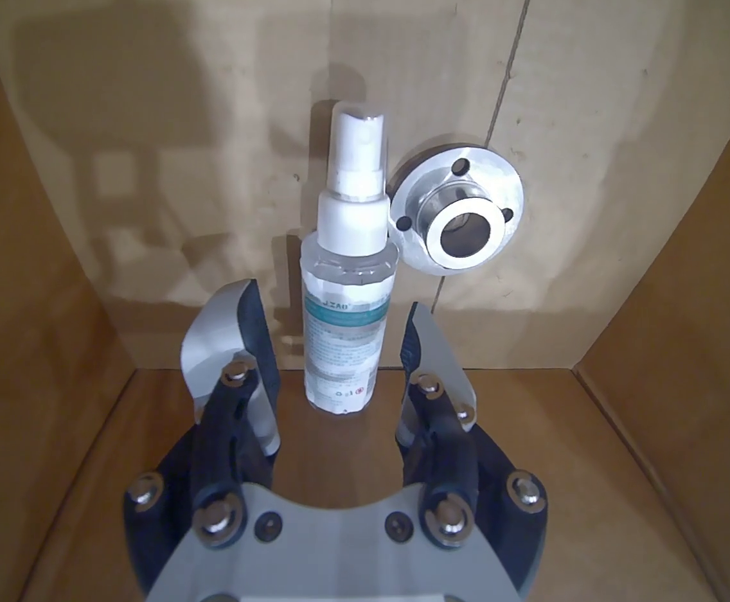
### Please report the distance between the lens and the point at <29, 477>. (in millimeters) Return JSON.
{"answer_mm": 97}

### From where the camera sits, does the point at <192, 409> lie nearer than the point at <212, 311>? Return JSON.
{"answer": false}

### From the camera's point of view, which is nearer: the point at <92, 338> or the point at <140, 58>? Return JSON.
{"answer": "point at <140, 58>"}

